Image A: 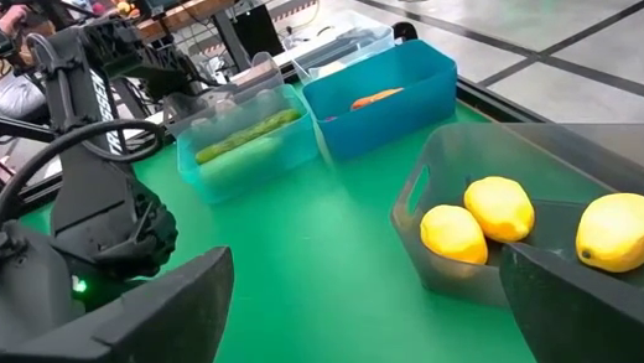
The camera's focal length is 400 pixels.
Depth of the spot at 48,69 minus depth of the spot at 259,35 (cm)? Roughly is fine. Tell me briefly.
Approximately -254 centimetres.
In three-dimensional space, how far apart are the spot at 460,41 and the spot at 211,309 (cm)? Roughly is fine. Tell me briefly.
Estimated: 313 centimetres.
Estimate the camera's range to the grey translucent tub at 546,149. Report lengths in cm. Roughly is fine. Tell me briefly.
36 centimetres from the camera.
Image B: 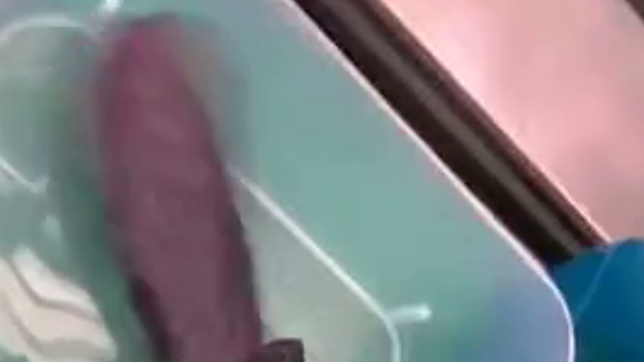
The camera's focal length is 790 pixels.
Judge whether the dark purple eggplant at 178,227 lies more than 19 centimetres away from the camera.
yes
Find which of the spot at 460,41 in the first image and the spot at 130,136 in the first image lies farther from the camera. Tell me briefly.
The spot at 460,41 in the first image, I'd say.
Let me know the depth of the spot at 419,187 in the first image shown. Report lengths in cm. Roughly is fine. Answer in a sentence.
The camera is 41 centimetres from the spot at 419,187 in the first image shown.
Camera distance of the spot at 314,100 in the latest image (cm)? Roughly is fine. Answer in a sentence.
The spot at 314,100 in the latest image sits about 29 centimetres away.
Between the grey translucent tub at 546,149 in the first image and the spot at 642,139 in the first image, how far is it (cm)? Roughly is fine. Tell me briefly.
I'd say 7 centimetres.
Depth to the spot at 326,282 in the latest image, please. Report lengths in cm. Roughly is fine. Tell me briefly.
I'd say 30 centimetres.
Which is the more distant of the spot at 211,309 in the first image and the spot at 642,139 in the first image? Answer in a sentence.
That would be the spot at 642,139 in the first image.
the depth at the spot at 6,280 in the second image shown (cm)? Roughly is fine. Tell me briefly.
I'd say 25 centimetres.
